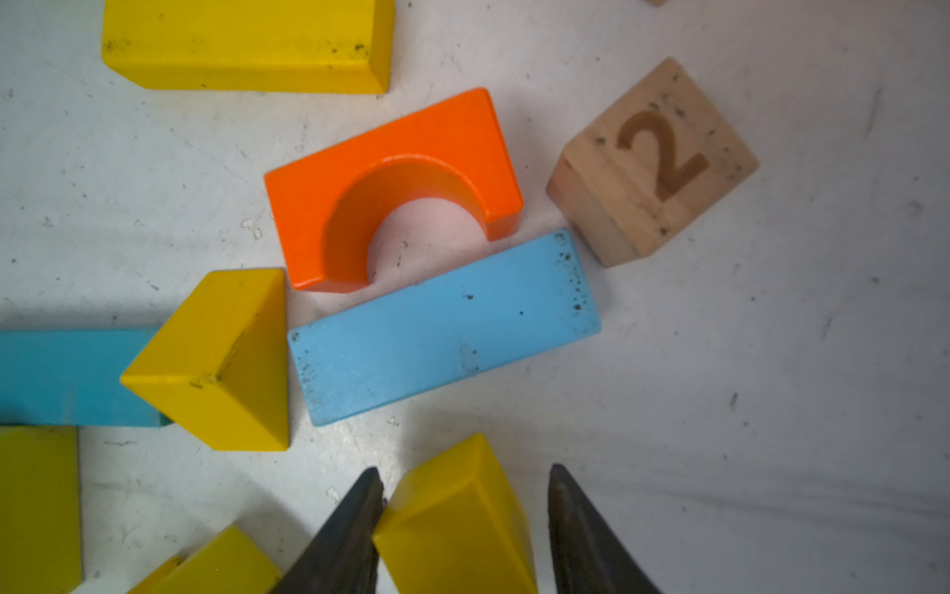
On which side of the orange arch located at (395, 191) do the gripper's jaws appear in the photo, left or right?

Right

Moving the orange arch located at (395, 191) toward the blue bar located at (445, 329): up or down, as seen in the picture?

Down

